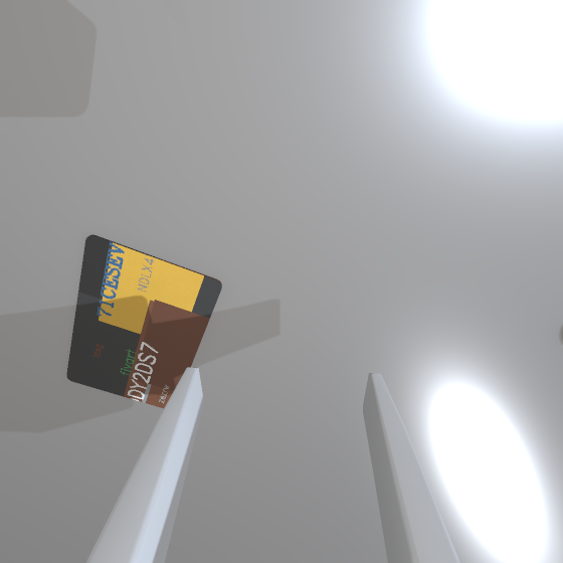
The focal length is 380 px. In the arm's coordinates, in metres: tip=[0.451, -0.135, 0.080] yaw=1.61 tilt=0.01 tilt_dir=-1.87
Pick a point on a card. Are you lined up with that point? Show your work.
Card: at (137, 322)
Where the gripper would land: (288, 296)
Error right in the picture ≈ -0.065 m
Error up in the picture ≈ -0.016 m
Picture right, in the arm's axes = (cos(yaw), sin(yaw)) = (cos(1.61), sin(1.61)) = (-0.039, 0.999)
Picture up, in the arm's axes = (-sin(yaw), cos(yaw)) = (-0.999, -0.039)
Move = error right · picture right + error up · picture up = -0.065 · (-0.039, 0.999) + (-0.016) · (-0.999, -0.039) = (0.019, -0.064) m
Goal = tip + move = (0.451, -0.135) + (0.019, -0.064) = (0.470, -0.199) m
Distance to move = √(0.019² + (-0.064)²) = 0.067 m
Lined up (within 0.02 m)? 0.067 ≥ 0.02, so no
